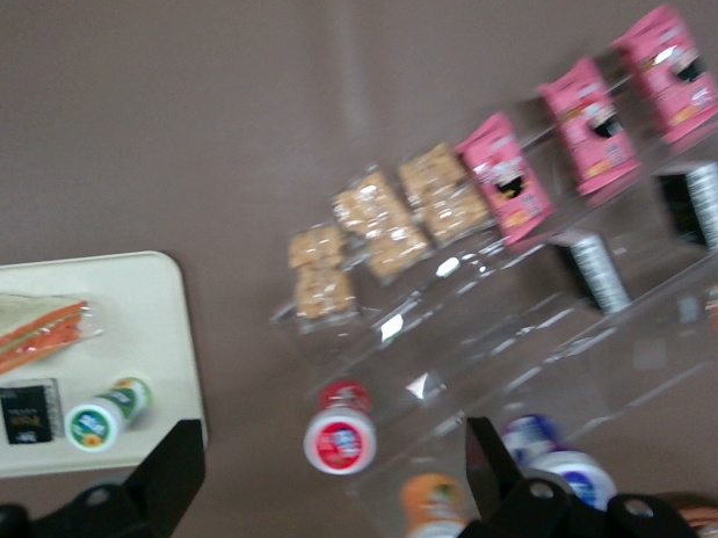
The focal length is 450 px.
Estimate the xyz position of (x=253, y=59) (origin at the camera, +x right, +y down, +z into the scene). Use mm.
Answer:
(-119, -237, 505)

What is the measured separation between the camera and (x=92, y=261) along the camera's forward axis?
543 millimetres

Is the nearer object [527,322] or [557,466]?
[557,466]

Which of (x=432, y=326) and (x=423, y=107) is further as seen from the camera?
(x=432, y=326)

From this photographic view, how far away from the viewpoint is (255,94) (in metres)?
0.510

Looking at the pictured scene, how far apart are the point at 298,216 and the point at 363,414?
0.799ft

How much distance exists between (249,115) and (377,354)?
0.319 meters

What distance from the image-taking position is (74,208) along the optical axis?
0.537m

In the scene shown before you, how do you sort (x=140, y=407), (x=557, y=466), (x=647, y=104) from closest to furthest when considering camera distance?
(x=557, y=466)
(x=647, y=104)
(x=140, y=407)

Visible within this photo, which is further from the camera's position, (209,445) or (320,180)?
(209,445)

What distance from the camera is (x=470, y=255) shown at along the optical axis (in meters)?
0.523

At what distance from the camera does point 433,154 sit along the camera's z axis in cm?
48.6

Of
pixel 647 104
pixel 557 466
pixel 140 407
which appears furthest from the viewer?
pixel 140 407

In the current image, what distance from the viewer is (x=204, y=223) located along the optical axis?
533mm

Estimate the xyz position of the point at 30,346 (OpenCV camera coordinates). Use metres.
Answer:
(-0.366, 0.086, 0.501)

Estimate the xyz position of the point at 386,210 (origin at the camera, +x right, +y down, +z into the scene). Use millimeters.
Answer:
(30, -63, 484)

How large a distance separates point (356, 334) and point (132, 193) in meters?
0.315

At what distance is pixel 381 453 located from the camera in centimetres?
56.3

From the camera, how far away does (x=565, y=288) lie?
52.5cm

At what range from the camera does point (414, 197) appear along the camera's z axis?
48.7cm

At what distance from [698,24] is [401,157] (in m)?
0.354

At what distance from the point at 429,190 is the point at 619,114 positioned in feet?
0.774

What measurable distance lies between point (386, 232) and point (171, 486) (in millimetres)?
389
